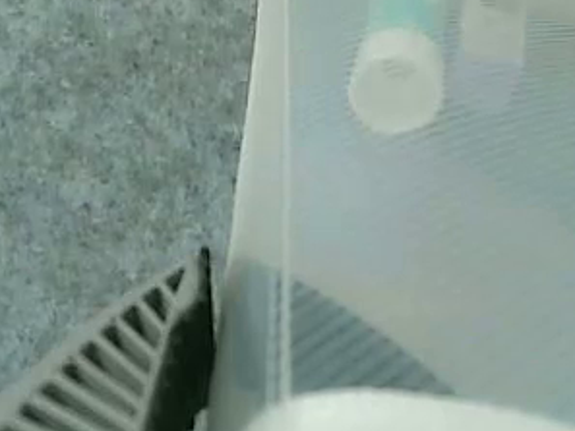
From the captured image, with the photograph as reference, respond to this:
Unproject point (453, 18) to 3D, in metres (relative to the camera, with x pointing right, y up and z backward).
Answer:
(0.047, 0.055, -0.242)

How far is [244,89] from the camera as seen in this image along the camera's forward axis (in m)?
0.253

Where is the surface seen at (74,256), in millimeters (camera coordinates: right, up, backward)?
(-60, -11, -250)

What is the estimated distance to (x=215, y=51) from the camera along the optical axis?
0.253 m

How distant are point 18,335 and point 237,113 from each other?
0.289 ft

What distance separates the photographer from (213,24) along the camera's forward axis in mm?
253

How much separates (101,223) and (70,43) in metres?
0.052

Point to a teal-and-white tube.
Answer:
[397,53]

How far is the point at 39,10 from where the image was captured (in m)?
0.251

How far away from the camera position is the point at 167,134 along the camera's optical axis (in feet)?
0.823

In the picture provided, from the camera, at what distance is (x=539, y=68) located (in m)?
0.237

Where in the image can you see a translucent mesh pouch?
(523, 238)

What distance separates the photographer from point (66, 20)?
0.823 feet

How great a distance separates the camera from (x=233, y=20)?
0.253 m

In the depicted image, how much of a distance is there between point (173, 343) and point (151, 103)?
0.145 m
